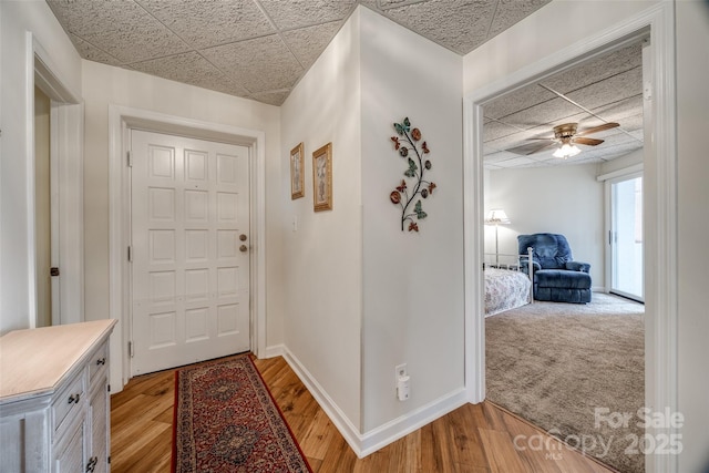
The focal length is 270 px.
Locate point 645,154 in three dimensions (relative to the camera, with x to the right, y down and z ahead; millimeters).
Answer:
(1223, -345, 1156)

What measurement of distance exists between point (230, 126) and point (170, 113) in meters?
0.44

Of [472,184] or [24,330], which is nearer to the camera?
[24,330]

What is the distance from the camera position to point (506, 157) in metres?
4.62

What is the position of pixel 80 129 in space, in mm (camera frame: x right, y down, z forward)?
(-1801, -706, 1806)

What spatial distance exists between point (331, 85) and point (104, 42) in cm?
143

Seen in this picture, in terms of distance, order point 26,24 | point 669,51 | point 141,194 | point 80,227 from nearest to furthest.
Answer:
point 669,51 < point 26,24 < point 80,227 < point 141,194

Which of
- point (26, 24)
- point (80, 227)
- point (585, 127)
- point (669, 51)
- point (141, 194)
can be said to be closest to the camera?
point (669, 51)

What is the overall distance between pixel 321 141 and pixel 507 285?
11.0ft

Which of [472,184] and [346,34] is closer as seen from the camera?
[346,34]

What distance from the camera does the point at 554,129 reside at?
125 inches

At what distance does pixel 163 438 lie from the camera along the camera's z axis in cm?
153

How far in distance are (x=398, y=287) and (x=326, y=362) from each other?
2.39 feet

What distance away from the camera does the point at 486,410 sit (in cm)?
177

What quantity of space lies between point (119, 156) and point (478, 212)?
2.55 meters

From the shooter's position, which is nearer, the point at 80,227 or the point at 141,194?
the point at 80,227

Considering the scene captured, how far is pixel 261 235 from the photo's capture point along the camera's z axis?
97.7 inches

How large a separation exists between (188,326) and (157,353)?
0.28m

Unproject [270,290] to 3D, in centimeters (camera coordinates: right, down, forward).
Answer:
(-78, 50, 256)

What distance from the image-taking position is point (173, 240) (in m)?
2.29

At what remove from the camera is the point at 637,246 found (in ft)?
14.7

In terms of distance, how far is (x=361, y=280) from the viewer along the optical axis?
1.42 metres

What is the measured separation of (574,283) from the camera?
423cm
